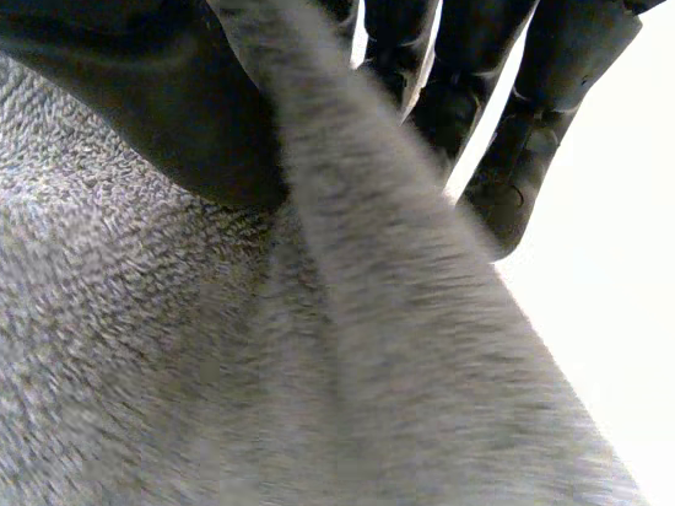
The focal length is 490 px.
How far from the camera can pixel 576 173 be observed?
1.909ft

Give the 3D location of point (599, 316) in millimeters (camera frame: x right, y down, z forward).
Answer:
(295, 71, 543)

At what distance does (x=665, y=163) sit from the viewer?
50.3 cm

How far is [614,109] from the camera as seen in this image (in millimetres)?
551

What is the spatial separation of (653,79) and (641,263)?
0.198 m

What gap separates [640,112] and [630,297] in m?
0.203

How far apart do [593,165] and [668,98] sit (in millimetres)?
96

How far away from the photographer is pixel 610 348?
0.491 m

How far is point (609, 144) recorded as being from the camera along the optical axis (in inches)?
21.75

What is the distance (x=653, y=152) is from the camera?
51.4 centimetres

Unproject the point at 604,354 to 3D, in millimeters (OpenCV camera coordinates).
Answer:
(263, 100, 475)

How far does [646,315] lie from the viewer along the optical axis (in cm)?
50.4

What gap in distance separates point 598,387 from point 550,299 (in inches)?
7.24

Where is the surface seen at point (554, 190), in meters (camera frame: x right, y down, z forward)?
(0.270, -0.077, 0.604)

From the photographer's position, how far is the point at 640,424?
0.377m

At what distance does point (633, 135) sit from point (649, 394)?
0.920 feet

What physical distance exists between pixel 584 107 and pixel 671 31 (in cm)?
10.7

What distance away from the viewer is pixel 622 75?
546 millimetres
